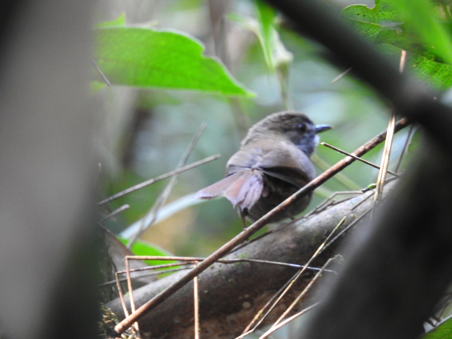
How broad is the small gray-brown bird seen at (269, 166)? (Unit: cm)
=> Approximately 5.3 cm.
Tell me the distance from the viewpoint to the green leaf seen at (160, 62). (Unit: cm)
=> 37.9 cm or so.
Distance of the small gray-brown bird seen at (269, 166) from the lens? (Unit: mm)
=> Maybe 403 mm.
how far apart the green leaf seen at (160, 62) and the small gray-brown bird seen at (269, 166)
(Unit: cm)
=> About 8.6 cm.
